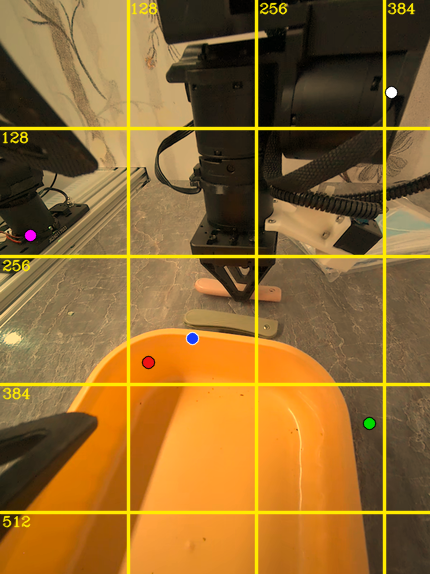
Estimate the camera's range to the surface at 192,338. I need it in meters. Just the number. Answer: 0.192
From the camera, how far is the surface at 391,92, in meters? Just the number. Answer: 0.116
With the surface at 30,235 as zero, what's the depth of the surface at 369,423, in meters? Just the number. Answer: -0.222
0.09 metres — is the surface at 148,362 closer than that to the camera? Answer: No.
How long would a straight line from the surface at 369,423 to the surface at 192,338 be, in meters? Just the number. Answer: 0.152
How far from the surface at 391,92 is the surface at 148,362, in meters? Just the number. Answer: 0.224
